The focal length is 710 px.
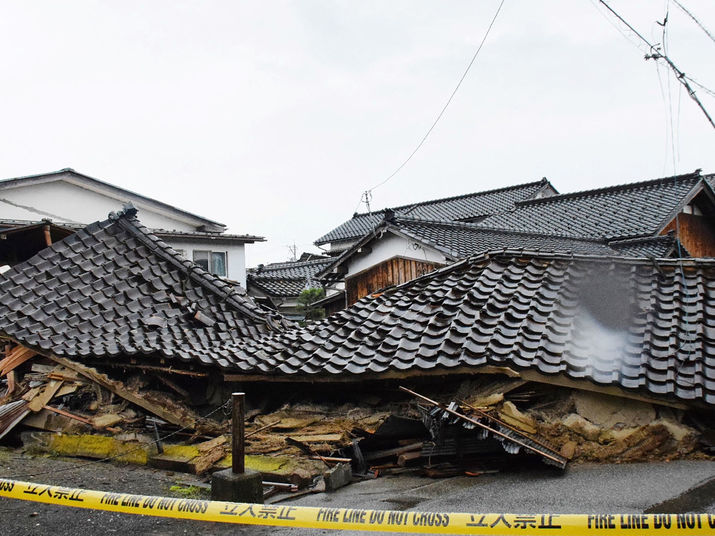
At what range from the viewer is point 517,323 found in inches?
349

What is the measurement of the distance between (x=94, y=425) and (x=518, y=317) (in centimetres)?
600

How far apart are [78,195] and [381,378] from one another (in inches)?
650

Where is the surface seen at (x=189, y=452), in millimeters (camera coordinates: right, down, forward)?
(-2097, 2311, 8763)

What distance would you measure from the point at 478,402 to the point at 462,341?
817 millimetres

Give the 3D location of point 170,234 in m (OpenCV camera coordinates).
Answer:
(-5.51, -0.96, 20.94)

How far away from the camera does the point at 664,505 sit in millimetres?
5997

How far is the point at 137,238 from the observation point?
14218mm

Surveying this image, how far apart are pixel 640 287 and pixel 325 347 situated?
14.5 ft

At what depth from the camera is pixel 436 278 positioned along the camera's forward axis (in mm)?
11007

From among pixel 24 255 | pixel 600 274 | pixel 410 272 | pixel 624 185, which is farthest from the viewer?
pixel 624 185

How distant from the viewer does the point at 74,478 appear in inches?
306

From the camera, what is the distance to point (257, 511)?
385cm

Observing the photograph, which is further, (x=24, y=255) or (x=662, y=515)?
(x=24, y=255)

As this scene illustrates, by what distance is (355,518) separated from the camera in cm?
371

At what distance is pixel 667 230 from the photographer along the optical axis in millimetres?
22520

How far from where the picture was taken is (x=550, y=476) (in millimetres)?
7288

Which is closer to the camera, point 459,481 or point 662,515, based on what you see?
point 662,515

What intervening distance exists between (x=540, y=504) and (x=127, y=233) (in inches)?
418

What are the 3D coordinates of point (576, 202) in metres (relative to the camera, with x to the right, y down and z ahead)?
(8.09, -2.42, 26.26)

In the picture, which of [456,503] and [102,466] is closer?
[456,503]

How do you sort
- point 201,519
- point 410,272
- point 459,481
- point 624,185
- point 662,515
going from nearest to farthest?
point 662,515
point 201,519
point 459,481
point 410,272
point 624,185

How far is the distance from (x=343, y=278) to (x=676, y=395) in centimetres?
1617
